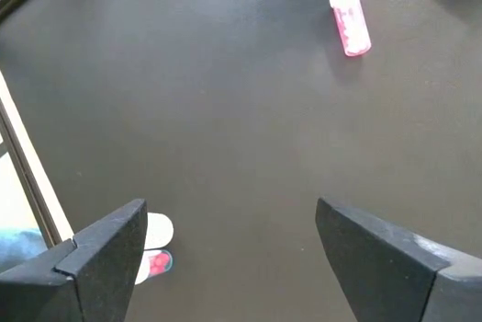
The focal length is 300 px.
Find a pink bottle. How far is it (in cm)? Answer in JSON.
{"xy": [353, 50], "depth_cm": 27.5}
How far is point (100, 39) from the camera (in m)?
0.38
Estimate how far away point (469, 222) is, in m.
0.23
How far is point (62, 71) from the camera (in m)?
0.39
